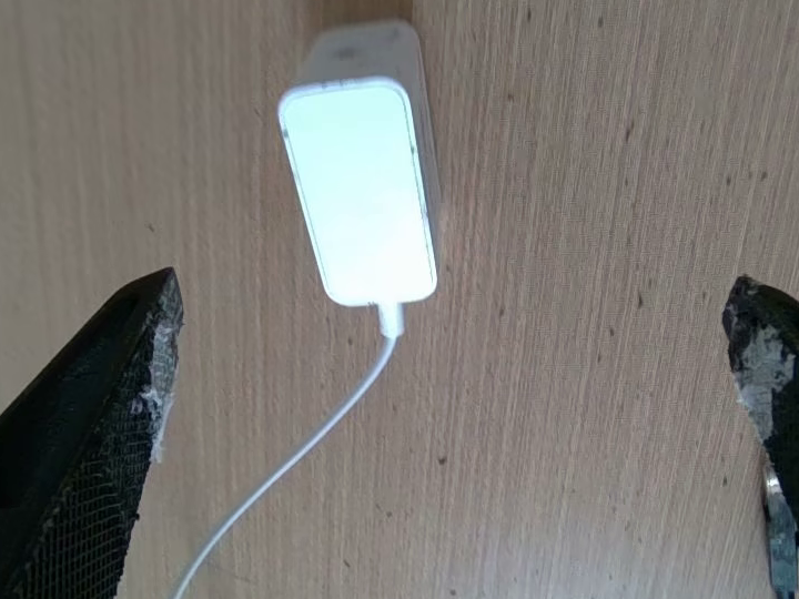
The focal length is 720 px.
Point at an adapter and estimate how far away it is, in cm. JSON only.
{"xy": [355, 122], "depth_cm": 15.1}
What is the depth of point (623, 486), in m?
0.235
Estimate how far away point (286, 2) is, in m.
0.198
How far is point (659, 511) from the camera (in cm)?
23.6
